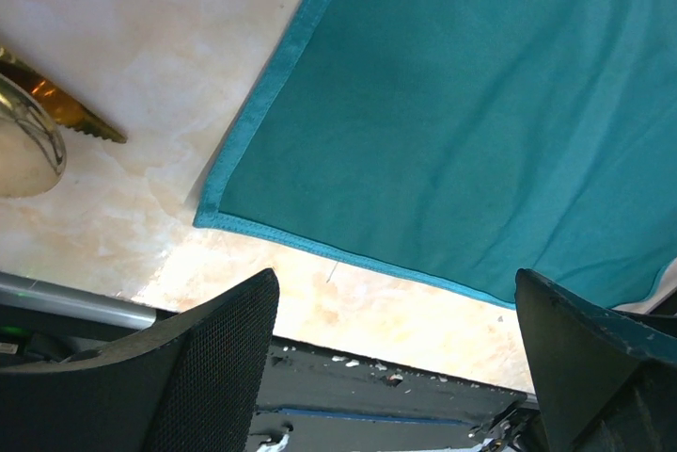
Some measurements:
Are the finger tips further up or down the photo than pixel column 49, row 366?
up

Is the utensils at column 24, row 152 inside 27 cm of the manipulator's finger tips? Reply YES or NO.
YES

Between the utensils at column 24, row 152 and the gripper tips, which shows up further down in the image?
the gripper tips

